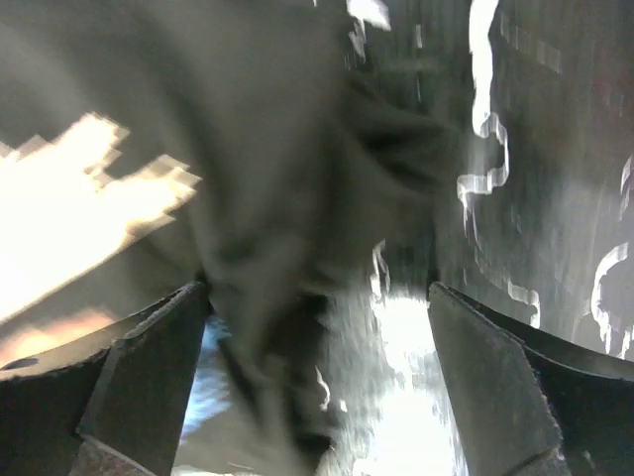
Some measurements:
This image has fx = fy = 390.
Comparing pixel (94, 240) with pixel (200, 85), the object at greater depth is pixel (94, 240).
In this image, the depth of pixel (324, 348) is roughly 16.9 cm.
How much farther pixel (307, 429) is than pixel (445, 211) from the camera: 4.4 cm.
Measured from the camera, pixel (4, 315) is 18.1 cm away.
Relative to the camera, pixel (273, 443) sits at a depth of 18.7 cm.
